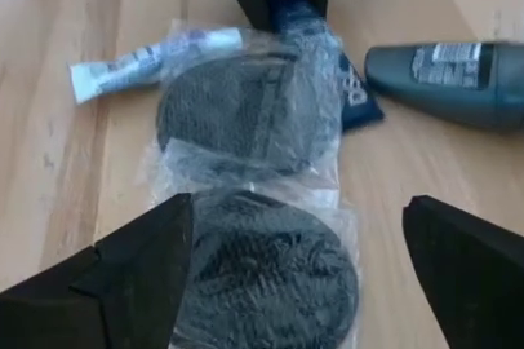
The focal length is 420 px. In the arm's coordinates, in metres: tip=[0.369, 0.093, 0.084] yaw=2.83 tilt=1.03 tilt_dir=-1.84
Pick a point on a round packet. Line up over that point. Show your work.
Round packet: pixel (261, 272)
Spot straight below the gripper: (294, 304)
Error right in the picture ≈ -0.014 m
Error up in the picture ≈ 0.013 m
Picture right, in the arm's axes = (cos(yaw), sin(yaw)) = (cos(2.83), sin(2.83)) = (-0.952, 0.307)
Picture up, in the arm's axes = (-sin(yaw), cos(yaw)) = (-0.307, -0.952)
Move = error right × picture right + error up × picture up = -0.014 × (-0.952, 0.307) + 0.013 × (-0.307, -0.952) = (0.009, -0.017) m
Goal = tip + move = (0.369, 0.093) + (0.009, -0.017) = (0.378, 0.076) m
Length of the move = √(0.009² + (-0.017)²) = 0.019 m
Lined up to begin with (within 0.02 m)? 0.019 < 0.02, so yes
